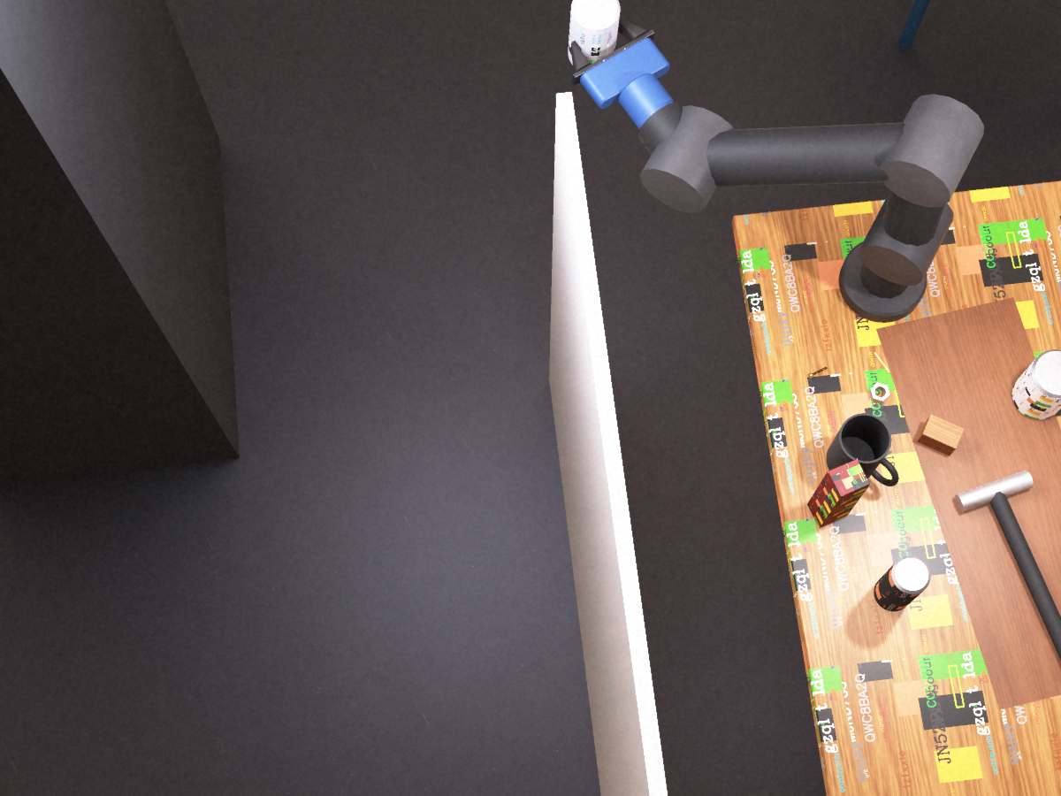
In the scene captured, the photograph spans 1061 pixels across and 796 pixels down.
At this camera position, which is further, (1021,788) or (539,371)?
(539,371)

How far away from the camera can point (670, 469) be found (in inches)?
125.63

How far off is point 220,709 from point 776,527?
108.8 cm

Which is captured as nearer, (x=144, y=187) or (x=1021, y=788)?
(x=1021, y=788)

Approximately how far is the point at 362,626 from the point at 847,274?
45.77 inches

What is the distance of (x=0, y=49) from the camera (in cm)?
177.5

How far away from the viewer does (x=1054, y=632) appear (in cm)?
234.2

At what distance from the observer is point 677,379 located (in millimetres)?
3247

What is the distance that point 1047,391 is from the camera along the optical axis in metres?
2.360

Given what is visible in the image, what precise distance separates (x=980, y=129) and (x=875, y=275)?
0.365 metres

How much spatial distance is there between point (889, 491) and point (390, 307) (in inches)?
48.05

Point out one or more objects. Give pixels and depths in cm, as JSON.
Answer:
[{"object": "block", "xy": [940, 435], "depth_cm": 241.5}, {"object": "mug", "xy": [863, 446], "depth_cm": 244.7}]

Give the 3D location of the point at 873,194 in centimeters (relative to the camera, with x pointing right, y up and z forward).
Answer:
(69.2, 41.2, 336.8)

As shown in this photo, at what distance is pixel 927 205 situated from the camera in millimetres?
2142

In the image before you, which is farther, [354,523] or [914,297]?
[354,523]

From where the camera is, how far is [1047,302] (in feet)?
8.268

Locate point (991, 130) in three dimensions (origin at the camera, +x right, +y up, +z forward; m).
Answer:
(0.943, 0.547, 3.411)

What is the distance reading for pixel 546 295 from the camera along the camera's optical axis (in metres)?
3.302
